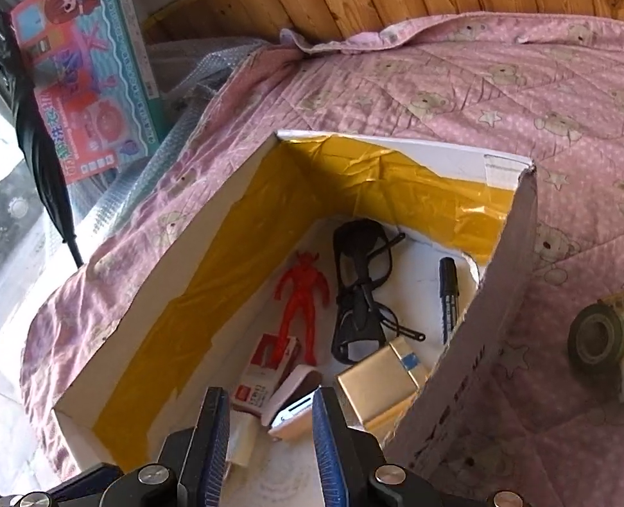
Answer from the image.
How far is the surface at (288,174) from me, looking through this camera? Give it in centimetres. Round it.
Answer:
36 centimetres
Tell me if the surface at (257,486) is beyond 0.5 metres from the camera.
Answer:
no
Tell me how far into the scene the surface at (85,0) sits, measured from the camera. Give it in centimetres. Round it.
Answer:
58 centimetres
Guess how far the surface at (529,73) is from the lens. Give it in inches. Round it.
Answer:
17 inches
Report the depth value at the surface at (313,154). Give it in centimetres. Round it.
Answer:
33 centimetres
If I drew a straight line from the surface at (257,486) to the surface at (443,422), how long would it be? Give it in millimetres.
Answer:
163 millimetres
